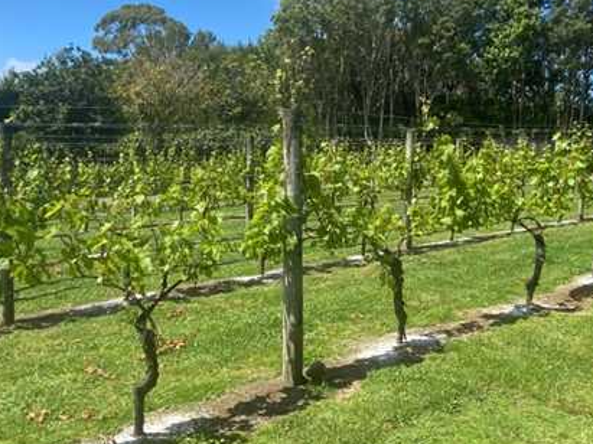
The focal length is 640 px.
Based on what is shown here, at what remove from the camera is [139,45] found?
41.3m

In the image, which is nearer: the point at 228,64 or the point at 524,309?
the point at 524,309

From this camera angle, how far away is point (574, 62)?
2967 cm

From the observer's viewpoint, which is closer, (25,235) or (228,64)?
(25,235)

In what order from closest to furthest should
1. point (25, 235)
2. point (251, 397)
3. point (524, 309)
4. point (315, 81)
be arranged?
point (25, 235), point (251, 397), point (524, 309), point (315, 81)

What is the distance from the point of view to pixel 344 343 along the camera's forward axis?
5.28m

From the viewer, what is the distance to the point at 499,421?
378 cm

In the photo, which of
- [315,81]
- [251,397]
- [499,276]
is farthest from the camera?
[315,81]

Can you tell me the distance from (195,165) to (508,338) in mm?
8716

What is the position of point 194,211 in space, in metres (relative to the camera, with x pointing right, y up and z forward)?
(-0.64, 0.07, 4.02)

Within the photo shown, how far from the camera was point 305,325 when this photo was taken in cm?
572

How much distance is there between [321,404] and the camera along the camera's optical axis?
4057 mm

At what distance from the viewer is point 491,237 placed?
10812 mm

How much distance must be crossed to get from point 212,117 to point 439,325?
23.4 metres

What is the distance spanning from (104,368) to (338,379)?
5.65 feet

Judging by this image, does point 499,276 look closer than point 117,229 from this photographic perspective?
No

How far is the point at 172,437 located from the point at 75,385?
114cm

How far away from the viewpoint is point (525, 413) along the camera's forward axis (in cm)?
390

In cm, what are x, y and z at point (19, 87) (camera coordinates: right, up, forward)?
(-1220, 596, 2784)

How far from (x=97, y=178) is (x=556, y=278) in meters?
7.69

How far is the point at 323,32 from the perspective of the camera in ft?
94.3

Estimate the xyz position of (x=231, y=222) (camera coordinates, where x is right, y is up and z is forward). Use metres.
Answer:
(-1.24, 0.00, 12.29)

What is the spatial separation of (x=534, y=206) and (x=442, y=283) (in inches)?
52.4
